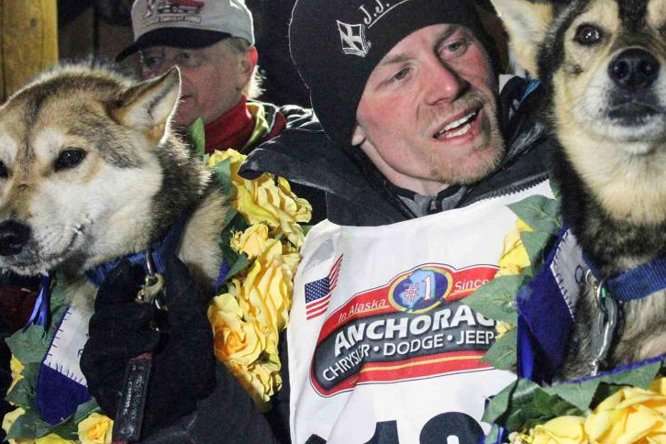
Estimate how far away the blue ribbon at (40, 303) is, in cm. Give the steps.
Endpoints: (49, 275), (33, 325)
Physical size ≈ 13.8 cm
Apparent size = √((49 − 33)² + (325 − 275)²) = 52 px
Focal length ≈ 770 px
Depth = focal length × physical size / apparent size = 770 × 13.8 / 52 = 204.3 cm
